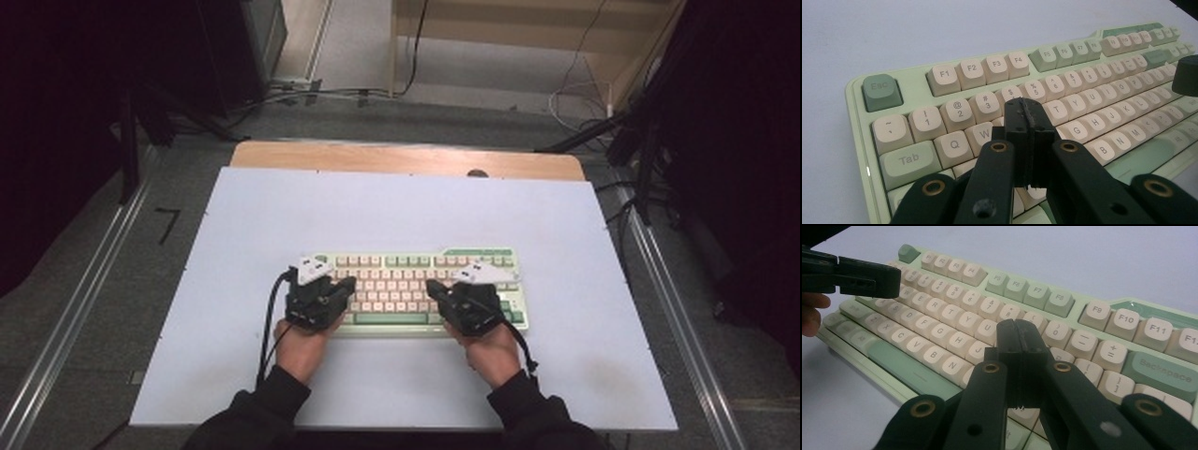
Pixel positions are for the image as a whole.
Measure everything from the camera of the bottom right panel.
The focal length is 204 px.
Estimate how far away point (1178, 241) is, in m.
0.23
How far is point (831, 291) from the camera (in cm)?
13.7
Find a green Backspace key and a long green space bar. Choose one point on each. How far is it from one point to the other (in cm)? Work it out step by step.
Green Backspace key: pixel (1164, 370), depth ≈ 11.6 cm
Long green space bar: pixel (912, 368), depth ≈ 14.7 cm
Gap in the image plane ≈ 15.8 cm
Depth gap = 14.7 - 11.6 = 3.1 cm
Distance = sqrt(gap in the image plane^2 + depth gap^2) = sqrt(15.8^2 + 3.1^2) = 16.1 cm
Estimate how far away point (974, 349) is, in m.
0.15
